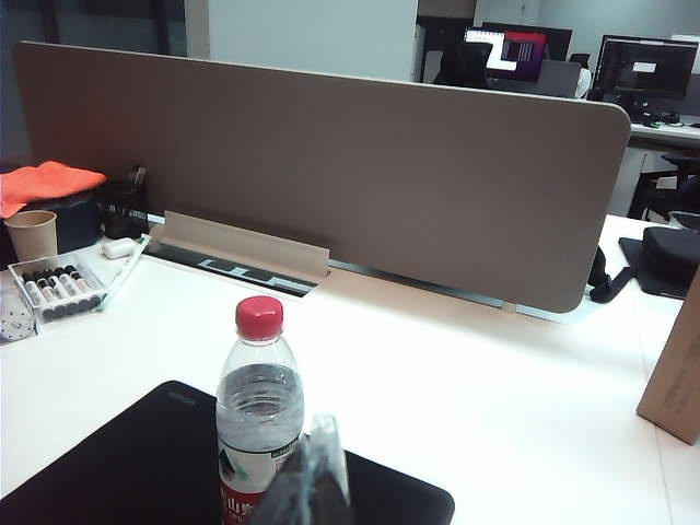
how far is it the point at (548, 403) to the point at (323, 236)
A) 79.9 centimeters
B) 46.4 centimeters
B
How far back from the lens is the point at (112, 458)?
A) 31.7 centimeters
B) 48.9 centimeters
B
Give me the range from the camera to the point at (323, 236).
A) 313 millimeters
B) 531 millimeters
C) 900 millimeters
C
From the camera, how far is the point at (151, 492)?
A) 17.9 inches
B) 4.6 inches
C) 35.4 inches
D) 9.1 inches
A
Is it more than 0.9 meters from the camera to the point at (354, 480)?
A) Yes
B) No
B
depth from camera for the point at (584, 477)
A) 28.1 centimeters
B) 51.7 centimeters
B
